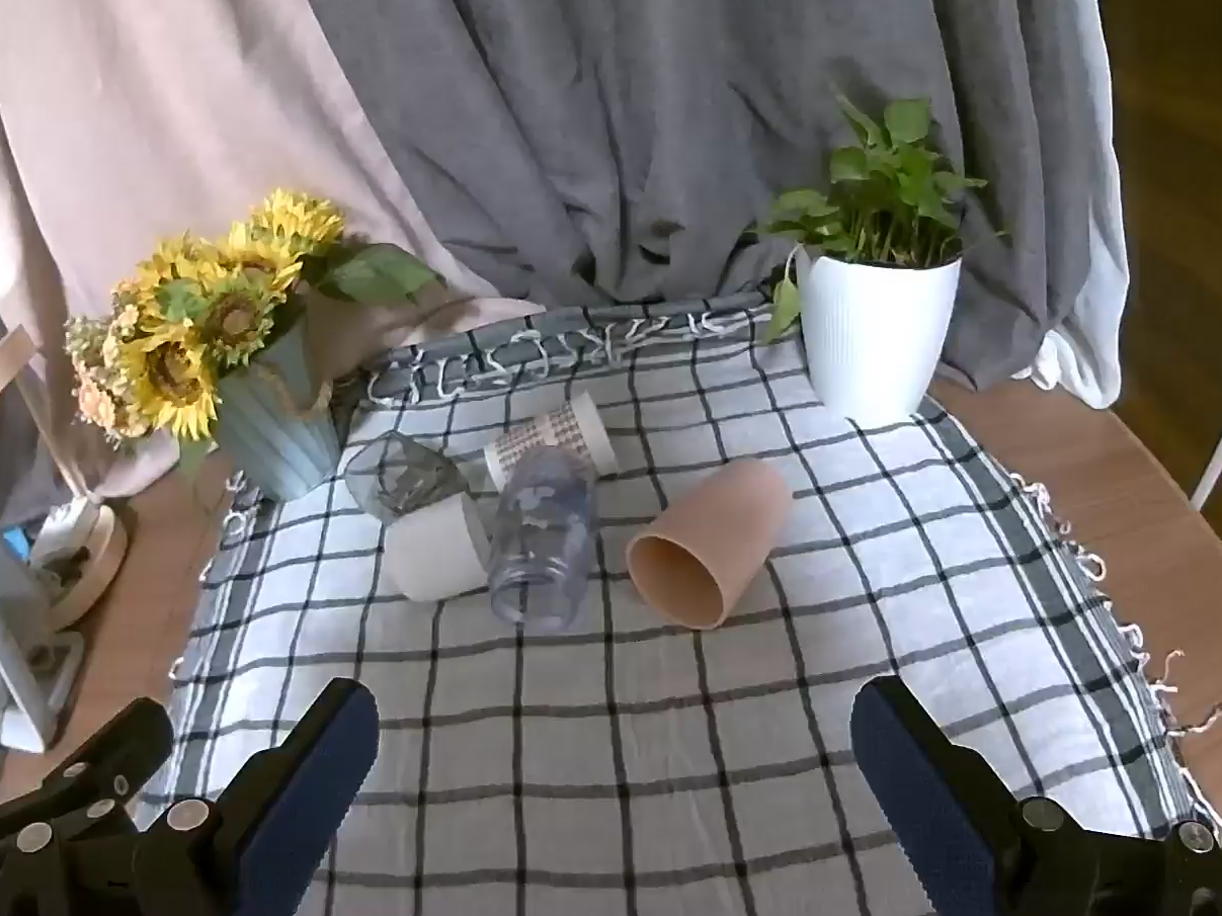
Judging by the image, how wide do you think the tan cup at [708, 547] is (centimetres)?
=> 6.8 centimetres
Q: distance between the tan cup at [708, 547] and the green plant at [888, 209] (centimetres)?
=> The distance is about 31.1 centimetres.
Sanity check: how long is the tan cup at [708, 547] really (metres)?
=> My estimate is 0.119 metres.
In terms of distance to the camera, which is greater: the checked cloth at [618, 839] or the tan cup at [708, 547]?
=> The tan cup, by depth.
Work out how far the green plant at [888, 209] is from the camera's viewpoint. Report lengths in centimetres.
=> Roughly 41.6 centimetres from the viewpoint.
